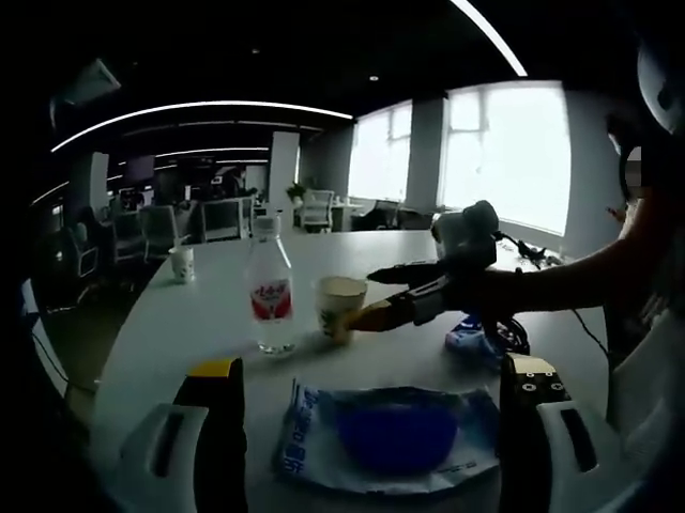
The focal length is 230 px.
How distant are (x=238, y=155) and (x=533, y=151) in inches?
242.52

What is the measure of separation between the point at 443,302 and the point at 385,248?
673mm

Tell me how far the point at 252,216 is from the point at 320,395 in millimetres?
2616

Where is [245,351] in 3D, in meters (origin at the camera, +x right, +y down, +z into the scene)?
(-0.162, 0.118, 0.262)

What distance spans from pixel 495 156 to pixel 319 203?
2462 millimetres

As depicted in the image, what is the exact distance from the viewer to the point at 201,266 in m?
0.53

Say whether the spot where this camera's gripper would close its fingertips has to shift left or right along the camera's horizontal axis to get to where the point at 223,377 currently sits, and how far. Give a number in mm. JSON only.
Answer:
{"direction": "left", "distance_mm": 59}

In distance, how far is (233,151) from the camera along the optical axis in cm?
465.0

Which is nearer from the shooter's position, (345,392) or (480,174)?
(345,392)

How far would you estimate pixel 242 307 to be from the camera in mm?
368

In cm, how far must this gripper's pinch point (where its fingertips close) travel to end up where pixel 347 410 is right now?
11.2

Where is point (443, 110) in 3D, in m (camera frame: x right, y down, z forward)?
(1.089, -2.135, 2.496)

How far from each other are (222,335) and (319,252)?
48.9 centimetres

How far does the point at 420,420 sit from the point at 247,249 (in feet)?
2.43

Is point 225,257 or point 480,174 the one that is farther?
point 480,174

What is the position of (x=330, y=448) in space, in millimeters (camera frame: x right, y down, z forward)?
(-29, 155, 143)

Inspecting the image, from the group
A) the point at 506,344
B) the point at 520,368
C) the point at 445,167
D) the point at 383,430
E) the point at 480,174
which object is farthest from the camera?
the point at 445,167

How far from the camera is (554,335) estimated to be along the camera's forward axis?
12.71 inches

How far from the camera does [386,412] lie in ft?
0.62

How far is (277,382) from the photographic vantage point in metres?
0.22

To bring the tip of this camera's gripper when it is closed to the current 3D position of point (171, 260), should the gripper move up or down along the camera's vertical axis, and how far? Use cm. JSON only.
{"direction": "up", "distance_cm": 6.0}

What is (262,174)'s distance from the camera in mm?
5230

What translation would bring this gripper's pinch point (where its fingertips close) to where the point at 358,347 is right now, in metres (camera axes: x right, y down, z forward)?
(-0.007, 0.067, 0.179)

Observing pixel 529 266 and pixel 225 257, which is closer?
pixel 225 257

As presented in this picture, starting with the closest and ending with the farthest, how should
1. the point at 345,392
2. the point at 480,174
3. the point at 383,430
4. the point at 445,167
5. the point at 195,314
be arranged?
the point at 383,430, the point at 345,392, the point at 195,314, the point at 480,174, the point at 445,167

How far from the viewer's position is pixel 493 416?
16.2 cm

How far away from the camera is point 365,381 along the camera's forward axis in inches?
9.56
